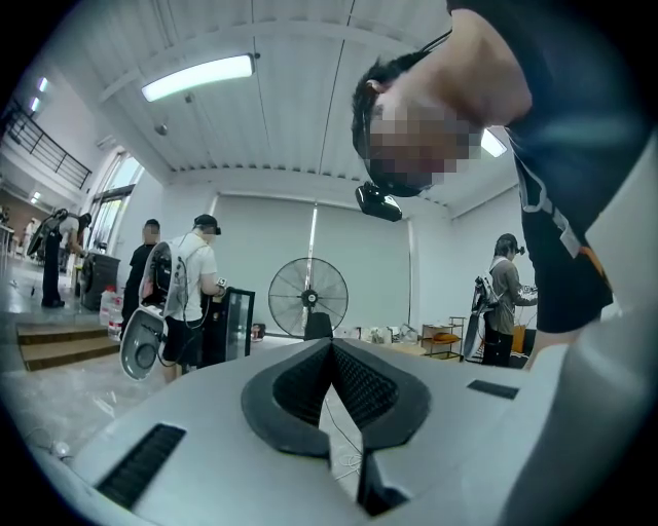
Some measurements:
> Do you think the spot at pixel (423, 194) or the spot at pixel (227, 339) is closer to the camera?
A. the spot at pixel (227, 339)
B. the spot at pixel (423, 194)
A
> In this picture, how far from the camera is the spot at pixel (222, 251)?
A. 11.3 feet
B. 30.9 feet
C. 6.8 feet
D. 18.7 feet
C
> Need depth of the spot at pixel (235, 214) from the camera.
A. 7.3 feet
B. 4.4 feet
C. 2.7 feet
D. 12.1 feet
A
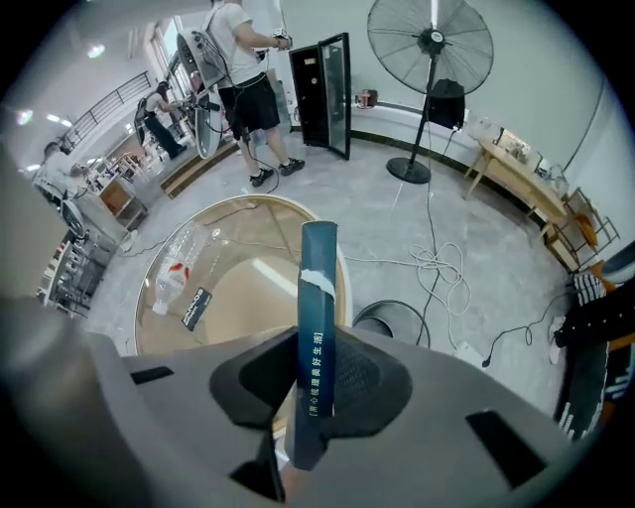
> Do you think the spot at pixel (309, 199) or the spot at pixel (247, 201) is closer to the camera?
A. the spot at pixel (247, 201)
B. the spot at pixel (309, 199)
A
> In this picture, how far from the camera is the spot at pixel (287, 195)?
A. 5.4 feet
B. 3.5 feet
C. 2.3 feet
B
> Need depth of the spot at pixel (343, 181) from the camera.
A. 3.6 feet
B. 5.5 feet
A
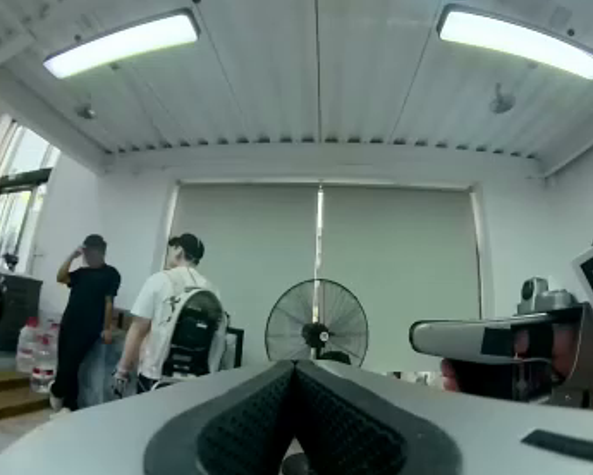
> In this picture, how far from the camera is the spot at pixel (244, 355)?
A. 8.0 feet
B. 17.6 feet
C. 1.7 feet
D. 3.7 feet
A
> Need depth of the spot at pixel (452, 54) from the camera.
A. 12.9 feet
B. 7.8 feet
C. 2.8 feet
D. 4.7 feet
D
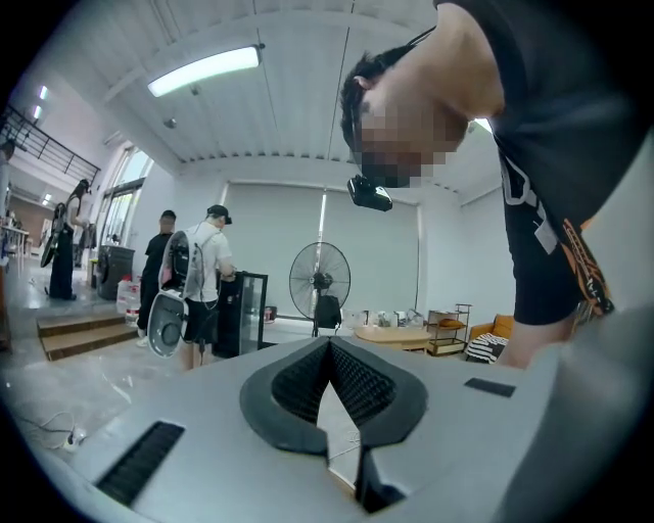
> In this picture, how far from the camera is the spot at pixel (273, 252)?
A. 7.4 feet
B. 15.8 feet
A
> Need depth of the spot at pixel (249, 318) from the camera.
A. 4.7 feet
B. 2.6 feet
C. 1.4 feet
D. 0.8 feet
A
